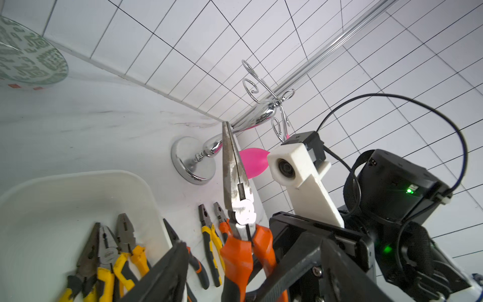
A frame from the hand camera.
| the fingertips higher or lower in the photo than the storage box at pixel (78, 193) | lower |
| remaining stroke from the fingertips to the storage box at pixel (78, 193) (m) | 0.144 |
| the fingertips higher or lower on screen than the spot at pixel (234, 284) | higher |
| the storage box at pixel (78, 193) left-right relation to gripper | left |
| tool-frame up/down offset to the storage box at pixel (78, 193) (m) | 0.084 down |
